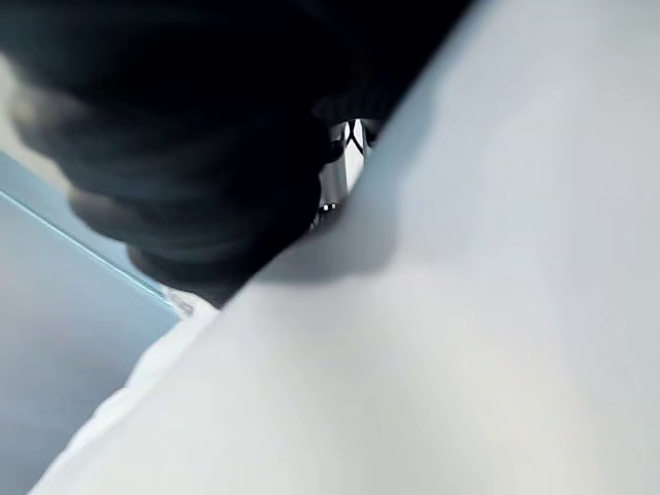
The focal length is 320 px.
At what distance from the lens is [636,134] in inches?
3.18

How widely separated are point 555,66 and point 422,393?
100 mm

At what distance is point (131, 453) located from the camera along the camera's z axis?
0.11m

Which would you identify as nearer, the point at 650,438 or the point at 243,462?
the point at 650,438

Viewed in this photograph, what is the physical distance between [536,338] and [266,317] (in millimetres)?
71

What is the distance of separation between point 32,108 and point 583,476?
14.6 cm

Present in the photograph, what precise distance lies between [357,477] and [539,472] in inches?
1.58

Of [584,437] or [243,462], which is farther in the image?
[243,462]

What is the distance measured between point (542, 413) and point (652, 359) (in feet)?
0.08

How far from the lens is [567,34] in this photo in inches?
3.70

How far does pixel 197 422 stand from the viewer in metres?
0.10

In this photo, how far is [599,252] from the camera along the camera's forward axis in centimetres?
7.4

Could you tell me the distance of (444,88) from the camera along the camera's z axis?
0.330 ft

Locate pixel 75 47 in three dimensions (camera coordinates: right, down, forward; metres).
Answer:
(-0.049, -0.044, 0.066)

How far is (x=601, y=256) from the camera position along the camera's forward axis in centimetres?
7.3

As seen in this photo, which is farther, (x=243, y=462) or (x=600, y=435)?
(x=243, y=462)

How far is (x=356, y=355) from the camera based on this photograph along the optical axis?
9.1 cm

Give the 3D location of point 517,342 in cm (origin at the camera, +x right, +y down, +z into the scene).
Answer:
(4.7, 1.8, 7.6)

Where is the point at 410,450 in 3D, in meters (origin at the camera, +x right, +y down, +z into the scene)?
(0.024, 0.046, 0.080)

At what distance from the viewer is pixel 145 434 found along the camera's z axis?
10.8cm

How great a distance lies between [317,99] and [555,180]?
6.8 centimetres
